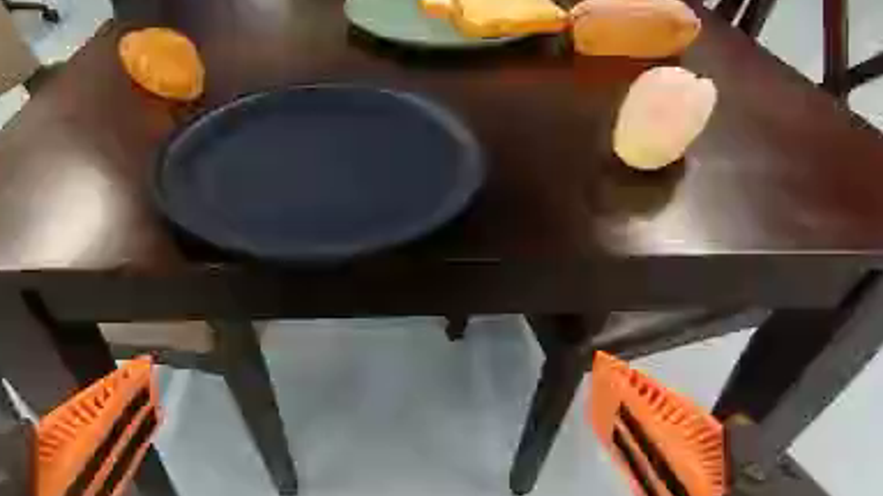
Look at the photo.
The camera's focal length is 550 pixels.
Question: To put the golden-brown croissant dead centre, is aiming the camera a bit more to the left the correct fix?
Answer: yes

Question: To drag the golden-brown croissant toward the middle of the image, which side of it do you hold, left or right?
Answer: right

